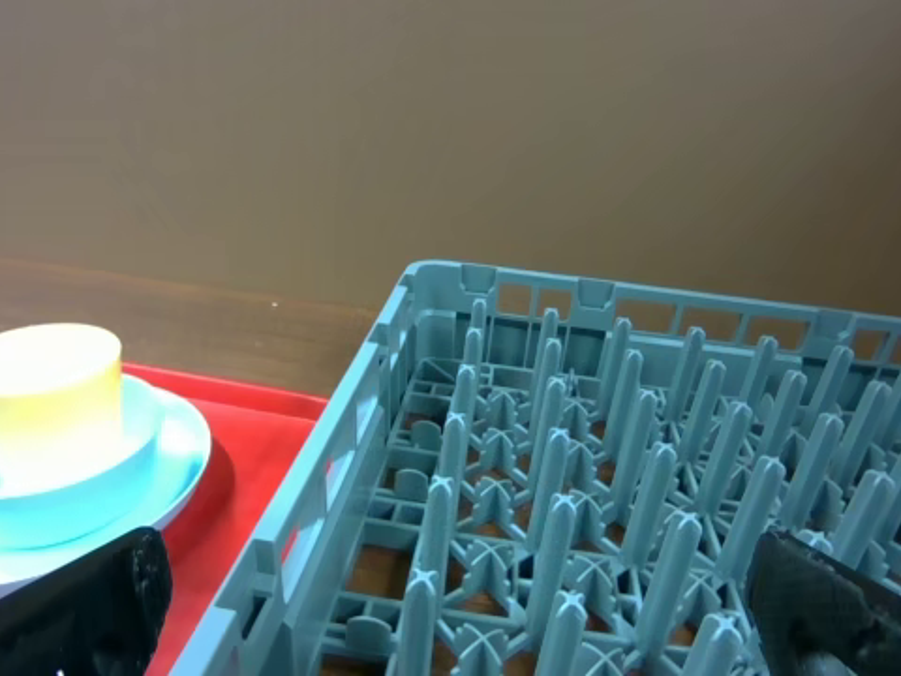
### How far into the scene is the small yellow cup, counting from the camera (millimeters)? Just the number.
308

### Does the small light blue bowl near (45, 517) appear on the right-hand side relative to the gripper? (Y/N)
N.

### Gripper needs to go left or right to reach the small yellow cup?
left

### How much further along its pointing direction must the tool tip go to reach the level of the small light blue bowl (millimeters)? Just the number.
159

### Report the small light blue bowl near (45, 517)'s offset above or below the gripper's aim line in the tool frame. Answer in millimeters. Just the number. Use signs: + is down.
132

